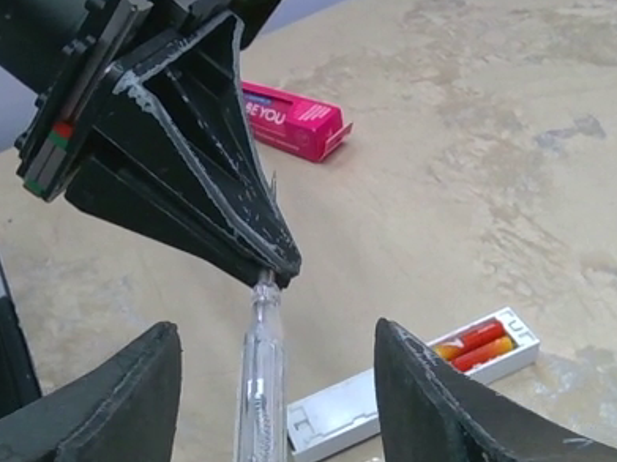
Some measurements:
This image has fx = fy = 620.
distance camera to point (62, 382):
39.9 cm
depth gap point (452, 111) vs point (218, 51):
31.0 cm
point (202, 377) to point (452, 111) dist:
31.9 cm
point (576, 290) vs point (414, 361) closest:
Point (414, 361)
